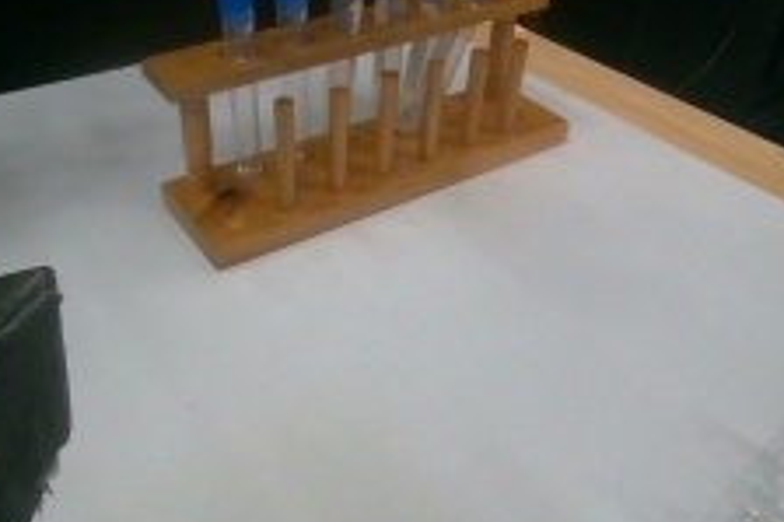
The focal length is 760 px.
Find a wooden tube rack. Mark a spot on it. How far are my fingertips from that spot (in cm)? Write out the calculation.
Where the fingertips would meet: at (415, 299), depth ~ 11.2 cm
Wooden tube rack: at (358, 169), depth ~ 41.6 cm
Forward = object depth - fingertip depth = 41.6 - 11.2 = 30.4 cm
Right of the fingertips ~ -0.7 cm
Down from the fingertips ~ -5.3 cm
Distance = sqrt(forward**2 + right**2 + down**2) = sqrt(30.4**2 + (-0.7)**2 + (-5.3)**2) = 30.9 cm
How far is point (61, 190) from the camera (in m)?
0.424
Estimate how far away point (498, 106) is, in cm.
45.7
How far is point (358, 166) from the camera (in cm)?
41.8
